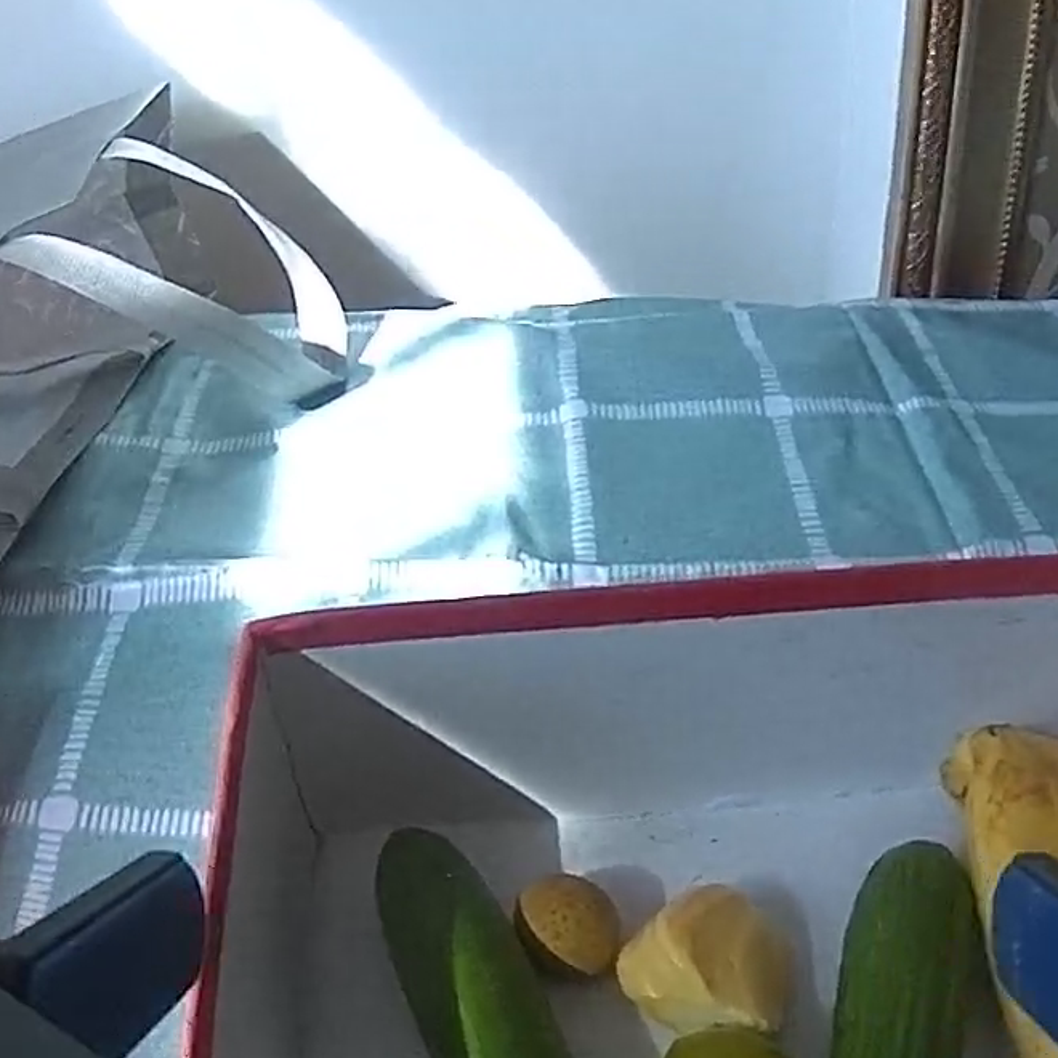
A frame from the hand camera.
Which of the image's two halves, left or right, should you print if you want the banana out of the print?

left

If things can only be pushed leftward in the camera's view, which of the small brown fruit @ (568, 922) or the banana should be pushed to widen the gap between them?

the small brown fruit

